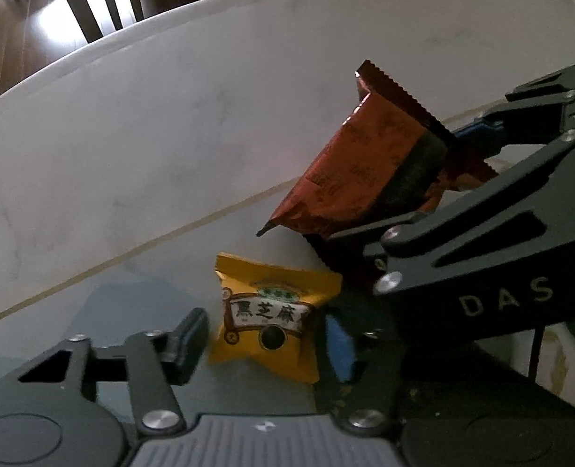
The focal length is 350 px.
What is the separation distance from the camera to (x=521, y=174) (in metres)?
0.073

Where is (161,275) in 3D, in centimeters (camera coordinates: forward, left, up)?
(16.7, 6.3, -2.1)

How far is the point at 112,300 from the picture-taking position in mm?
161

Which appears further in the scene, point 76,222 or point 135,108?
point 135,108

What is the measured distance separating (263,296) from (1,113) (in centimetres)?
24.7

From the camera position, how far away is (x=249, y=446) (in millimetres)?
54

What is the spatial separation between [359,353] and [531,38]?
38.4cm

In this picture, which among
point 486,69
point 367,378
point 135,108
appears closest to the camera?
point 367,378

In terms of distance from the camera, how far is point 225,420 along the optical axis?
2.37 inches

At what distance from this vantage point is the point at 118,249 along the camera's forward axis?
17.0 cm

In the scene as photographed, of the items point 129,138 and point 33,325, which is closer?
point 33,325

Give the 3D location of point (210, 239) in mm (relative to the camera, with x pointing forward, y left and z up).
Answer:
(175, 39, -3)

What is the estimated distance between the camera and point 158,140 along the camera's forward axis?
0.629 feet

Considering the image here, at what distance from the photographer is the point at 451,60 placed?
23.2cm

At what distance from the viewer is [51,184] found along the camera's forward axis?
17.9 cm

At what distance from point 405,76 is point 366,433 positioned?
9.09 inches

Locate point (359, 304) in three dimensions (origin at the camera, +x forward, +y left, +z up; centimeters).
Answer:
(15.8, -3.3, -3.3)

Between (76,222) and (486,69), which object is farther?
(486,69)

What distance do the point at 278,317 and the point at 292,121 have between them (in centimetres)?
11.7

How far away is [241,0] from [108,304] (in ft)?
0.799

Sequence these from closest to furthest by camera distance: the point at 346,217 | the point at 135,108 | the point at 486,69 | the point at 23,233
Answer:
the point at 346,217 → the point at 23,233 → the point at 135,108 → the point at 486,69

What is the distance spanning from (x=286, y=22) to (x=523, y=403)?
266 mm

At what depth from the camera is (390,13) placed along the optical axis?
245 mm
